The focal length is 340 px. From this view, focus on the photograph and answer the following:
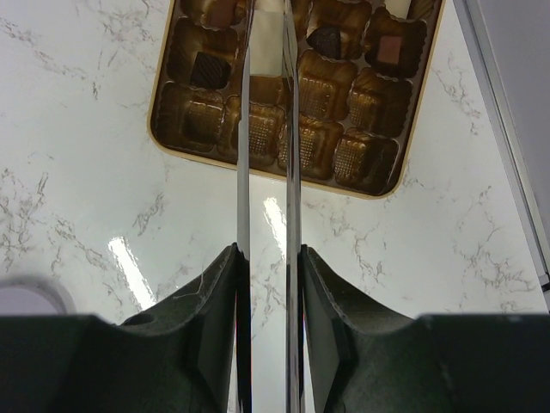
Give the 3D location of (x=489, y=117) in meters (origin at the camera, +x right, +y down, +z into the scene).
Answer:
(0.197, -0.082, 0.304)

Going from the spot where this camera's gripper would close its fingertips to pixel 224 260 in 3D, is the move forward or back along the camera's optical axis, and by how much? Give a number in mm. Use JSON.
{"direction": "back", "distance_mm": 25}

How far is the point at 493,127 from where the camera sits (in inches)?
12.13

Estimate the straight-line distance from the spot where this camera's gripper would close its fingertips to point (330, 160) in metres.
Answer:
0.128

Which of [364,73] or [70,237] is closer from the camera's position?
[364,73]

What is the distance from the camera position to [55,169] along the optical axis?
268 mm

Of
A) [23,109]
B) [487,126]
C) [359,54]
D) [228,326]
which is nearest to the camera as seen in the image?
[228,326]

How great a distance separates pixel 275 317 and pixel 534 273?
256 millimetres

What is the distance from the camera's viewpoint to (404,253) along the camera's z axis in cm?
30.7

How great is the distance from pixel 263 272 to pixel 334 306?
0.216 m

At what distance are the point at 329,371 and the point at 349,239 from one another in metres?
0.231

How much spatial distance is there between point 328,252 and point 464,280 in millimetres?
136

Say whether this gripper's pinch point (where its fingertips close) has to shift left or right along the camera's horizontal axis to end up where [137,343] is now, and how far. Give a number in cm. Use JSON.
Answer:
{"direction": "left", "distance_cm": 1.6}

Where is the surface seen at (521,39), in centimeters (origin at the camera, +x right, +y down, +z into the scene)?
(22.8, -15.4, 30.6)

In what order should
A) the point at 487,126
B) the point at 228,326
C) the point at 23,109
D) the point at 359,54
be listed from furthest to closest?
1. the point at 487,126
2. the point at 23,109
3. the point at 359,54
4. the point at 228,326

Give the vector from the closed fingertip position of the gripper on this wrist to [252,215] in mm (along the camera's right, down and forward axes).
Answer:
(-16, -14, 140)

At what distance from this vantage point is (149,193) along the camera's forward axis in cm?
27.8

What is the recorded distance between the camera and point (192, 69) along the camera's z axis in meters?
0.236

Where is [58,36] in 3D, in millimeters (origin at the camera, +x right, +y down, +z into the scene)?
(-168, -133, 260)

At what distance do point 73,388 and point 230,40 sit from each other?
0.240m

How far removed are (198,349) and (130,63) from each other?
0.873ft

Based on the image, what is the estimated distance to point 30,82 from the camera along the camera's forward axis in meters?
0.260

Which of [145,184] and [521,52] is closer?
[145,184]

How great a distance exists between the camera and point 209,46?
242mm

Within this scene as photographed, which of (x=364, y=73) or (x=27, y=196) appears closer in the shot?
(x=364, y=73)

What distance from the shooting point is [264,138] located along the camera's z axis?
272 mm

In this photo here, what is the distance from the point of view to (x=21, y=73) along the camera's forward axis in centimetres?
25.9
